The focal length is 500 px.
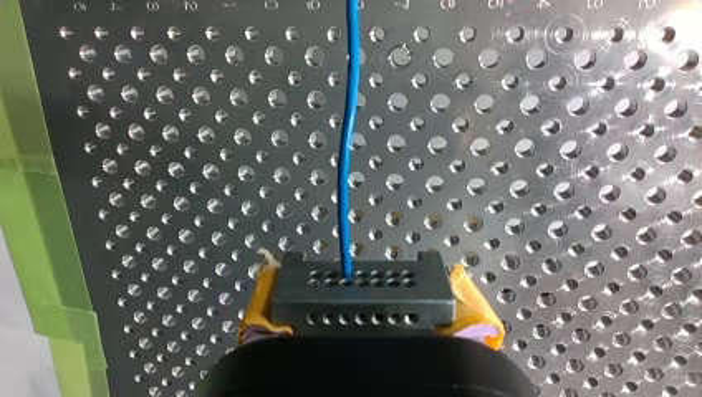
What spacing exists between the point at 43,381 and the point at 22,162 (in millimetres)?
168

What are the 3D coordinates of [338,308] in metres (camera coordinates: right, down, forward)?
(-0.003, 0.021, 0.107)

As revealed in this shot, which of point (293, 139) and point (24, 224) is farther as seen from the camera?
point (24, 224)

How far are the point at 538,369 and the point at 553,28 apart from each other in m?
0.179

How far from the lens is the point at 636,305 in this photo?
0.832 feet

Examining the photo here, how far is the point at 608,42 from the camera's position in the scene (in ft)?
0.691

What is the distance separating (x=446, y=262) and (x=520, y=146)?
71 mm

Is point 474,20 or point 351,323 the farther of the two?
point 474,20

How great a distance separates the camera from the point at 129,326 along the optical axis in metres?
0.324

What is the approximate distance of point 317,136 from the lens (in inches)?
9.90

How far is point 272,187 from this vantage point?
0.871 ft

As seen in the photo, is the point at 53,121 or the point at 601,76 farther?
the point at 53,121

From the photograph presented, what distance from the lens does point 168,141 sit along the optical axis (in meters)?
0.267

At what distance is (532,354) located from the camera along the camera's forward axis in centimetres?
27.6

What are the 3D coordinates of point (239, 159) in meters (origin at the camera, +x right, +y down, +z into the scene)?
(-0.060, -0.028, 0.263)

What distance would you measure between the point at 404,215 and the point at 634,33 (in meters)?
0.128

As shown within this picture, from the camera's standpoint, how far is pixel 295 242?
276 millimetres

